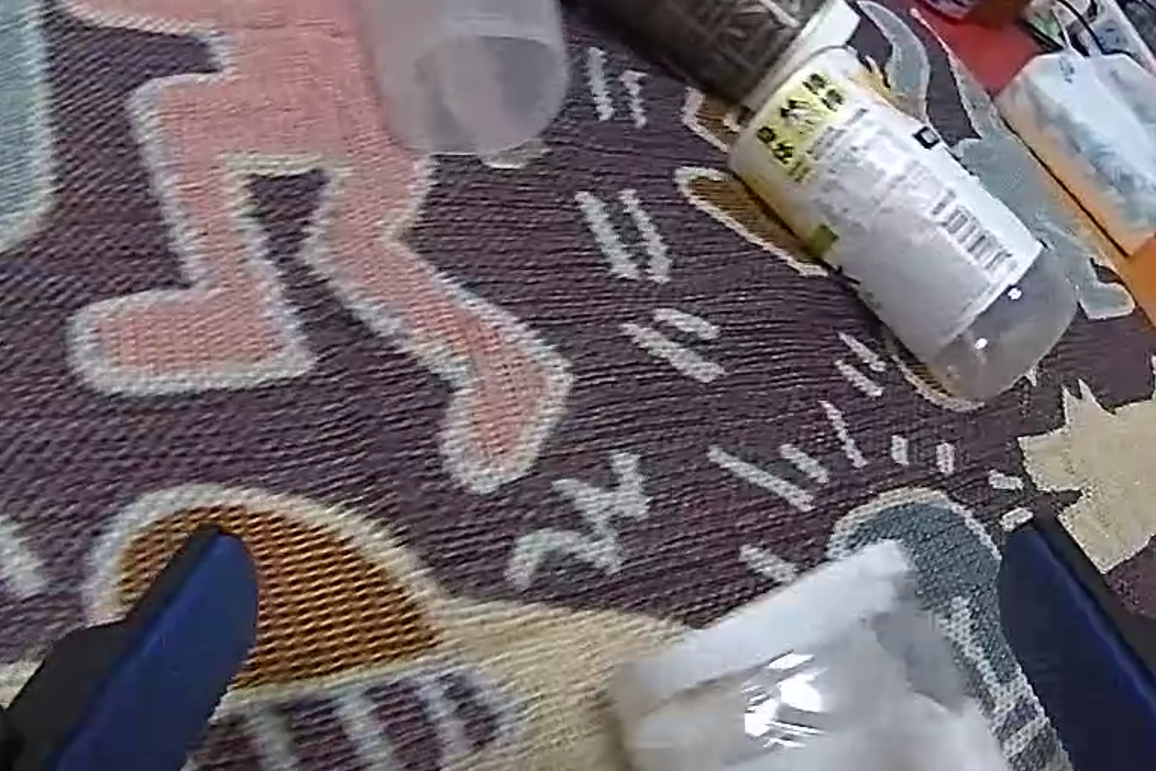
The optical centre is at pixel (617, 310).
### in camera coordinates (x forward, y right, z down), what is the position of the frosted paper label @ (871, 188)? use cm.
(30.9, 8.4, -2.7)

